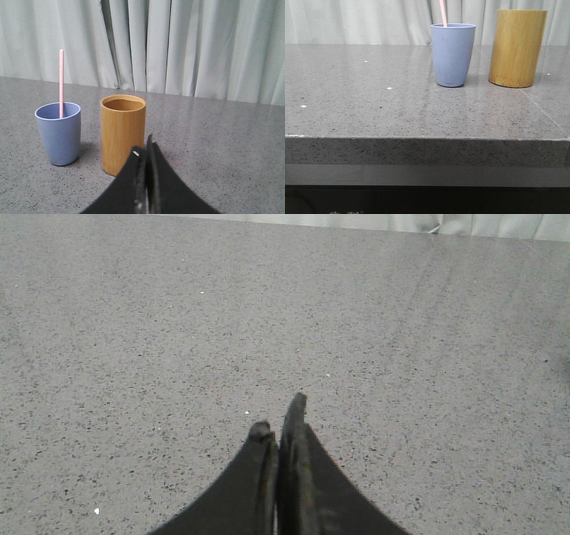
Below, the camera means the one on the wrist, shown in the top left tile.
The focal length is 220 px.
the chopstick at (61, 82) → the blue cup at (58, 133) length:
109 mm.
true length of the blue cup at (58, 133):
121 mm.
